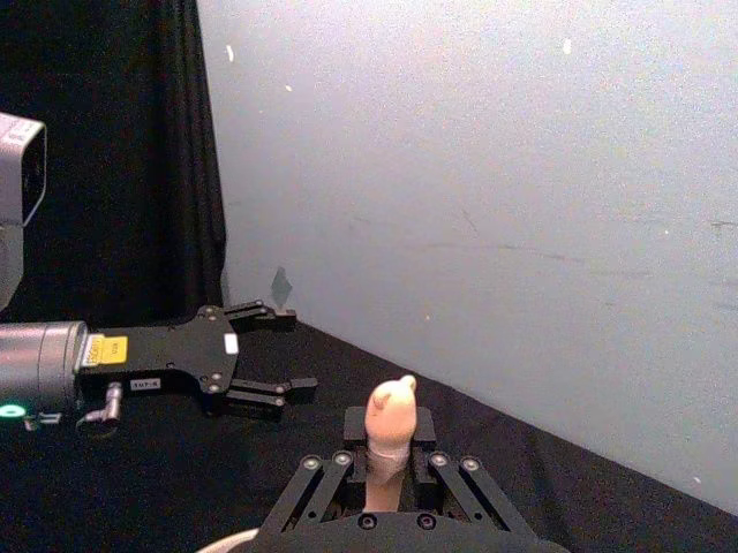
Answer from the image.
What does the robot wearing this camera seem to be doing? It seems to be holding a pale tan object upright between its gripper's jaws.
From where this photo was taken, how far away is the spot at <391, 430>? I'd estimate 13.6 cm.
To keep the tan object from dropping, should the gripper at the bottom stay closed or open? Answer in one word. Closed
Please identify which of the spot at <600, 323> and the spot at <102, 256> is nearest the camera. The spot at <600, 323> is closest.
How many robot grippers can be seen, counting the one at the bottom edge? Two grippers
